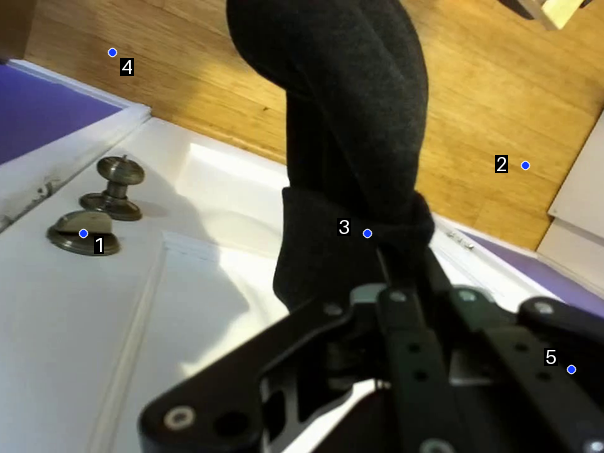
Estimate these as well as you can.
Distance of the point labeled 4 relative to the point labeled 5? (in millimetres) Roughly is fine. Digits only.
1427
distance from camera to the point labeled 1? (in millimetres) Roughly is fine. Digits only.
455
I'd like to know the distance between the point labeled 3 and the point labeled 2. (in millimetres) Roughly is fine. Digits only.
1701
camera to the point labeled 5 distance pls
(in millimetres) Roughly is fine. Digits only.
105
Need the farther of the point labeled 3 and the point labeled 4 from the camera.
point labeled 4
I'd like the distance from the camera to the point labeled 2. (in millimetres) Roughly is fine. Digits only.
1660
